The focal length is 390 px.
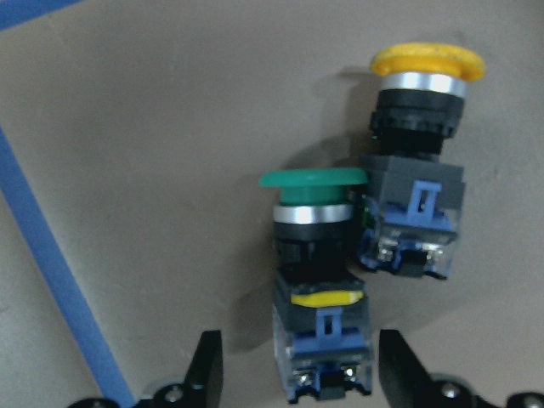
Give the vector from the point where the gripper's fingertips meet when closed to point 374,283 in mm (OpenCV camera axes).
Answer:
(30, -24, 8)

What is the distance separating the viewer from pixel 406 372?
12.2 centimetres

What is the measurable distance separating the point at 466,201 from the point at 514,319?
0.195 feet

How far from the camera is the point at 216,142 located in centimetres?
15.6

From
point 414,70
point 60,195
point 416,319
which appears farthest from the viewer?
point 416,319

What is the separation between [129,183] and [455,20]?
152 mm

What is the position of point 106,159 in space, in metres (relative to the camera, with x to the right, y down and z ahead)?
(-0.065, -0.017, 0.151)

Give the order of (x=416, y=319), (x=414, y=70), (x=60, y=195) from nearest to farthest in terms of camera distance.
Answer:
(x=414, y=70) → (x=60, y=195) → (x=416, y=319)

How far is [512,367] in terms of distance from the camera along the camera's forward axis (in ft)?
0.59

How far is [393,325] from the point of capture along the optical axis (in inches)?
6.72

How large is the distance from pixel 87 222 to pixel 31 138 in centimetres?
3.7

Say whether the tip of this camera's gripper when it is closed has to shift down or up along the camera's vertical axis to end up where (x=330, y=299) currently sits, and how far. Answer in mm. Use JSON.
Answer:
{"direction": "up", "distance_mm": 27}

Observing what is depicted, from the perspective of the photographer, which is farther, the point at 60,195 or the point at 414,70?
the point at 60,195

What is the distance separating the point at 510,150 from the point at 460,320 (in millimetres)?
79

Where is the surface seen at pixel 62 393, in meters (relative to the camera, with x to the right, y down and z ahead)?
(-0.083, 0.074, 0.153)

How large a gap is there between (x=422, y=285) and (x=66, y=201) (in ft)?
0.49

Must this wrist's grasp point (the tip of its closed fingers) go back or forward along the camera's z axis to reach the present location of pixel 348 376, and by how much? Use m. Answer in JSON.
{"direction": "back", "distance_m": 0.027}

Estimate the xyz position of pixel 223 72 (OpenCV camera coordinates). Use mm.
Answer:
(-20, -52, 156)

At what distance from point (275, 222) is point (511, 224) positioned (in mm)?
113

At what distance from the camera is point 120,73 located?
150 millimetres

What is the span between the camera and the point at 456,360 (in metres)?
0.18

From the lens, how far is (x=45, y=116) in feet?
0.48

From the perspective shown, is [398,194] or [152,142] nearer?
[398,194]

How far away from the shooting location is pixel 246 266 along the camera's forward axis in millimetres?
159

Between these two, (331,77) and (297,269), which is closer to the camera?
(297,269)

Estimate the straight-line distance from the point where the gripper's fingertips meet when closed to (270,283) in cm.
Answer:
2.9

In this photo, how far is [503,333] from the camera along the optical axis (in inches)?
7.02
